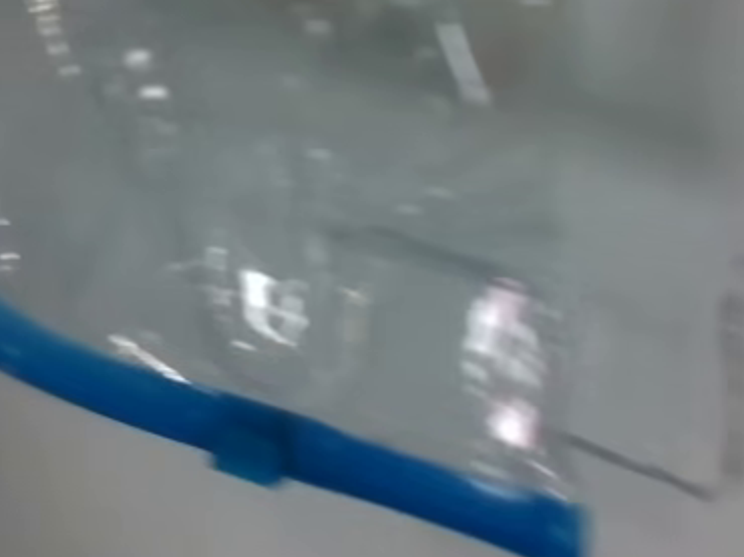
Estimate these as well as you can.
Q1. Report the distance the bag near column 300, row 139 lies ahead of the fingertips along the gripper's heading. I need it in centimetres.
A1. 12.8cm

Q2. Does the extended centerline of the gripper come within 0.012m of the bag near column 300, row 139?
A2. no

